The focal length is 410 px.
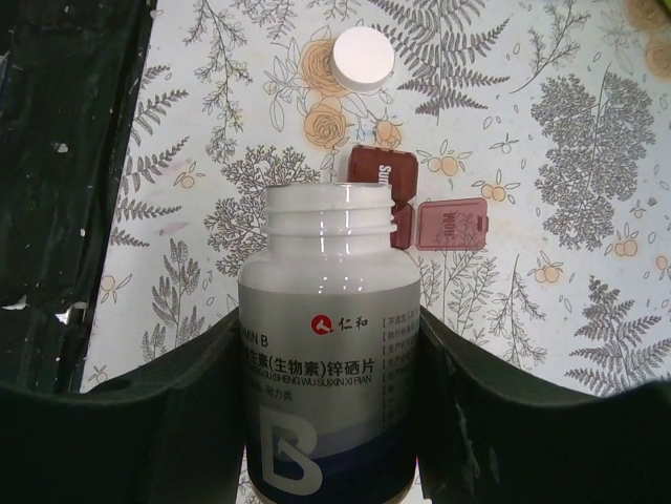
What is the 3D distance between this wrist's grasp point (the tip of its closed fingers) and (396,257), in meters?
0.049

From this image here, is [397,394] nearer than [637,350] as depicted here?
Yes

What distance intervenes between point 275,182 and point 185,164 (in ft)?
0.178

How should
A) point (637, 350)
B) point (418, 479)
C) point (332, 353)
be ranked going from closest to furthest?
1. point (332, 353)
2. point (418, 479)
3. point (637, 350)

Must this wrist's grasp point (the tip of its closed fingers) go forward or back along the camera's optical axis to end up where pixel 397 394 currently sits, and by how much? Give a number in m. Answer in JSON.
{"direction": "back", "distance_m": 0.046}

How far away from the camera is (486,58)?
27.5 cm

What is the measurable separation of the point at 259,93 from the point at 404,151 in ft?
0.318

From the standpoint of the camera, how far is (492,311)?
0.829 ft

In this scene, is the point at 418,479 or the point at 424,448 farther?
the point at 418,479

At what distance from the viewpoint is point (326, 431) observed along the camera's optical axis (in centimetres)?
9.7

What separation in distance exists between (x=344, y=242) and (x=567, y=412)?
0.208 feet

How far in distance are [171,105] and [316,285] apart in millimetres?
206

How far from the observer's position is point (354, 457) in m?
0.098

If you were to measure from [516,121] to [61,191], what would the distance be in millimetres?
286

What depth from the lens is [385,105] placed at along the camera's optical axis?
0.861ft

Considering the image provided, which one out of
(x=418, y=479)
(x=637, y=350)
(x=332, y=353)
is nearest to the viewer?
(x=332, y=353)

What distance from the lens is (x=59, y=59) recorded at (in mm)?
246

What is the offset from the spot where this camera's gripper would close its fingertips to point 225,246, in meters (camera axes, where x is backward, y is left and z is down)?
(-0.091, 0.063, -0.025)

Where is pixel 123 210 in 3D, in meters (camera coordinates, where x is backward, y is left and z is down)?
(-0.237, 0.123, -0.027)

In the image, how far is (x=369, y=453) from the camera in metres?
0.099

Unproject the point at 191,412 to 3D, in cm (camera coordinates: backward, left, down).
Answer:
(-7.9, 2.8, 3.0)

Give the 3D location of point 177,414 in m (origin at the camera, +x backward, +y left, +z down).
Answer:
(-0.072, 0.028, 0.028)

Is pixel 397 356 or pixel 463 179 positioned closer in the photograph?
pixel 397 356

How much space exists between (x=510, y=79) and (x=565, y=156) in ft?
0.210

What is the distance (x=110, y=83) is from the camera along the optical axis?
248 millimetres

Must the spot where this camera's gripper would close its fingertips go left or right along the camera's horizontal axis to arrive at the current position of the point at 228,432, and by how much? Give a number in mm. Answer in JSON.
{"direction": "left", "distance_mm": 26}

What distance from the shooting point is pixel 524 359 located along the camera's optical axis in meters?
0.251
